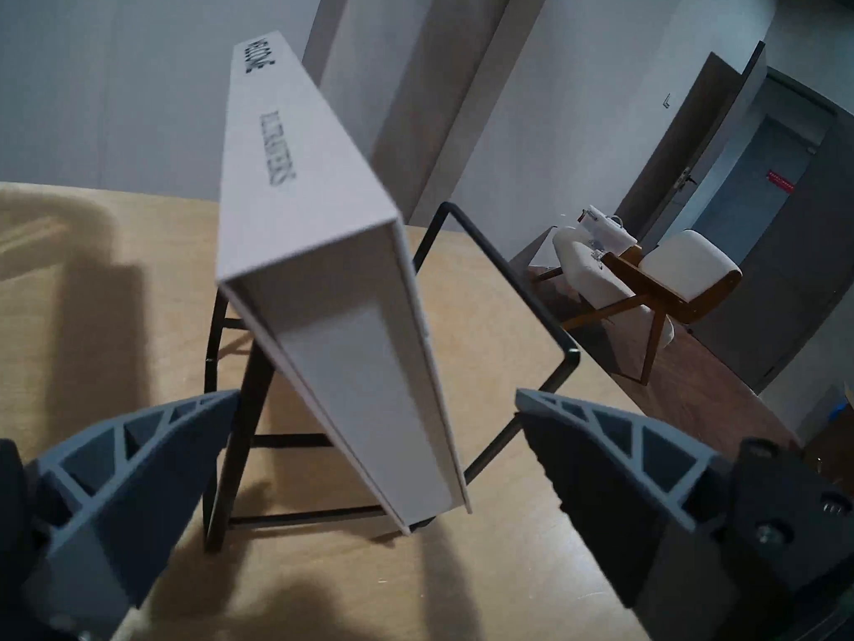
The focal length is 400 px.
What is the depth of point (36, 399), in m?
0.184
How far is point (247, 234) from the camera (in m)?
0.072
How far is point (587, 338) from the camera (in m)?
2.216
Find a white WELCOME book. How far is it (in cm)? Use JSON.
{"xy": [325, 275], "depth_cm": 7.0}
